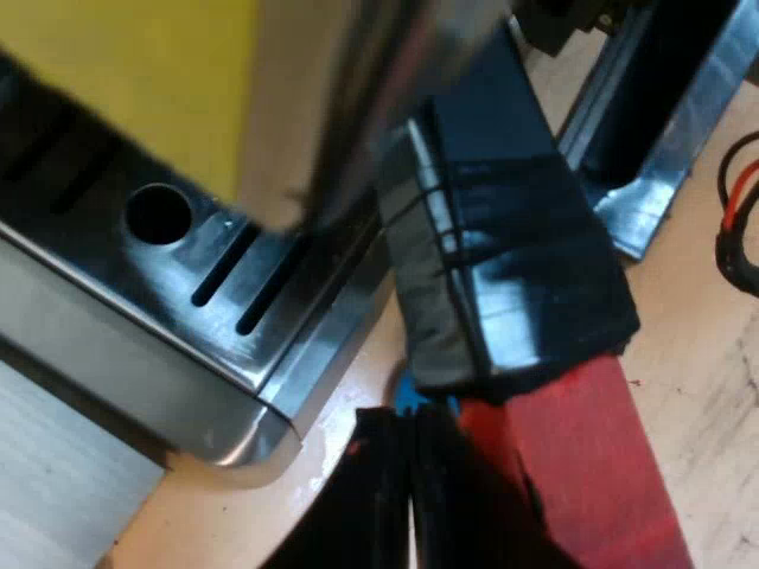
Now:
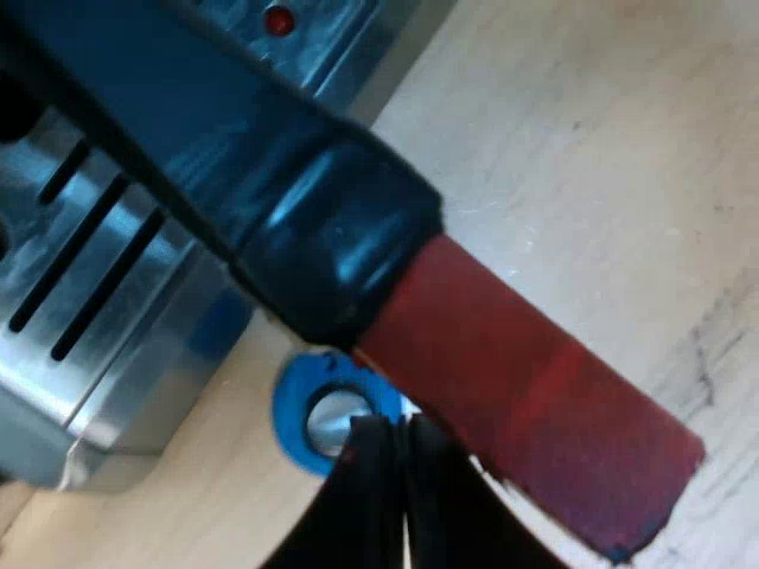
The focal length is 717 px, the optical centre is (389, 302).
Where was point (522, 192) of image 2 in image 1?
hidden
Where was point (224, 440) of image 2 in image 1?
hidden
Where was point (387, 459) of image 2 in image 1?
on the gripper
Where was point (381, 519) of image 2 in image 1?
on the gripper
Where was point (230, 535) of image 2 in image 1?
hidden
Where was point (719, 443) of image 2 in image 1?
out of view
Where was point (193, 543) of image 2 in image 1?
hidden
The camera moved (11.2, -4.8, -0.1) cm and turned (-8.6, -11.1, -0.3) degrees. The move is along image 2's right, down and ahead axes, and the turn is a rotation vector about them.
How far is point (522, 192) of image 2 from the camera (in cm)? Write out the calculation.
Match in image 1: hidden, so can't triangulate
Depth ≈ 29.7 cm
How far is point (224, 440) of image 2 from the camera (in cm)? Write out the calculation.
Match in image 1: hidden, so can't triangulate
Depth ≈ 27.5 cm
